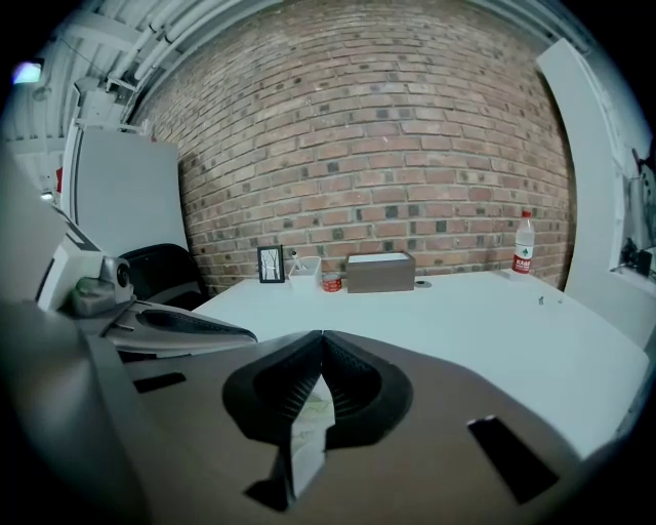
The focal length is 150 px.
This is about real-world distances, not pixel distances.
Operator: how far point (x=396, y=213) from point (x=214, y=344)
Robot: 541 mm.
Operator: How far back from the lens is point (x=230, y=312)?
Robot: 404 mm.
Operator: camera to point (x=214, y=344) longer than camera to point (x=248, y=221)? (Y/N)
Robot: N.
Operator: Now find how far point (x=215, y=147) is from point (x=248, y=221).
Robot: 416 mm.
